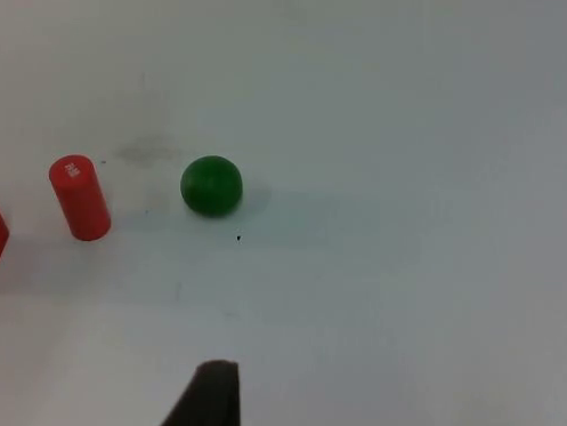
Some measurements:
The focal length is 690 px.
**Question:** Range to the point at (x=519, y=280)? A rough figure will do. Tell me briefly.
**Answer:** From the lens, the point at (x=519, y=280) is about 47 cm away.

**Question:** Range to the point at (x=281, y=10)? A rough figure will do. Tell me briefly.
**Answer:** From the lens, the point at (x=281, y=10) is about 68 cm away.

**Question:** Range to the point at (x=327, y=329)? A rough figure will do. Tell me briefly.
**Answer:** From the lens, the point at (x=327, y=329) is about 45 cm away.

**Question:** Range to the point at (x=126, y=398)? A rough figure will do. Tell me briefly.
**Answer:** From the lens, the point at (x=126, y=398) is about 42 cm away.

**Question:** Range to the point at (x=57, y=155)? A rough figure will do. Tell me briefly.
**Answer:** From the lens, the point at (x=57, y=155) is about 55 cm away.

